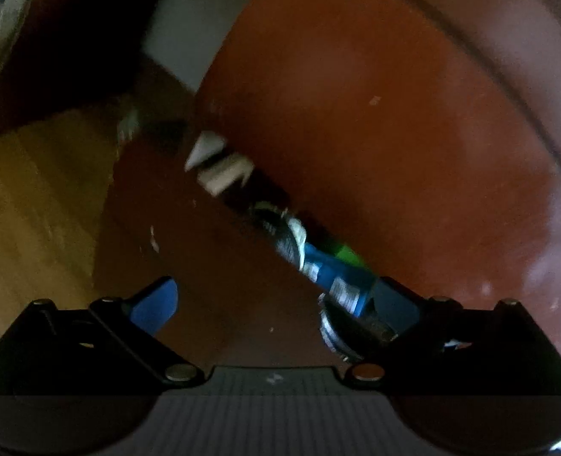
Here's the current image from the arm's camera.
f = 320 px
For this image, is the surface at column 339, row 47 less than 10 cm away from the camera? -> no
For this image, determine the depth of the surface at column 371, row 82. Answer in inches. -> Around 7.6 in.
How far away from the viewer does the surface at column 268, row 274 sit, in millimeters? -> The surface at column 268, row 274 sits about 307 mm away.
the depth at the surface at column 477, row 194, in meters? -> Depth: 0.198 m.
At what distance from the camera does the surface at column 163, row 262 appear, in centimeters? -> It's 36.0 cm away.
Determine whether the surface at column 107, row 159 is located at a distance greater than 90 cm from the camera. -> no
